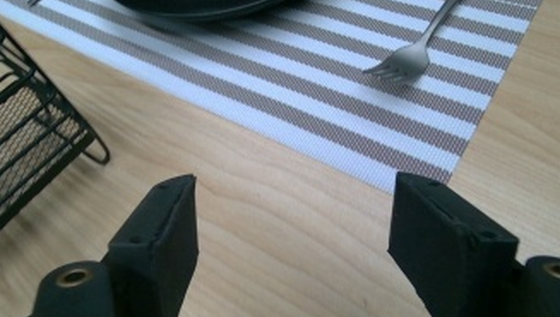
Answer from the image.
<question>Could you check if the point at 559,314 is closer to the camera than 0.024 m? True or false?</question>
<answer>False.</answer>
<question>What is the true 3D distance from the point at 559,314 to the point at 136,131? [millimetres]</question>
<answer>226 mm.</answer>
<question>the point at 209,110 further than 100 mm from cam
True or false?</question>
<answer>True.</answer>
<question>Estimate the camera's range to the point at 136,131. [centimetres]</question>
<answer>23.4 cm.</answer>
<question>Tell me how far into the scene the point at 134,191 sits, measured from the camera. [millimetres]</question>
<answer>211 mm.</answer>
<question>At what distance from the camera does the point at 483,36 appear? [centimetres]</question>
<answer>24.0 cm.</answer>
